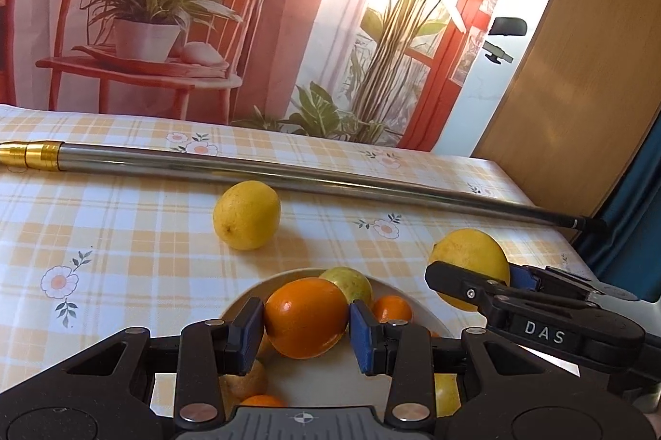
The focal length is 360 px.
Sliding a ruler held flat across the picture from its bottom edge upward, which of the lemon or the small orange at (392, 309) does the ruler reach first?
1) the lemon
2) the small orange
2
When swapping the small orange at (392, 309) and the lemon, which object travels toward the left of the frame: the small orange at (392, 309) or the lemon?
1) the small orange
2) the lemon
1
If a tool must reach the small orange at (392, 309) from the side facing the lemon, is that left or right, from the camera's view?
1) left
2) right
1
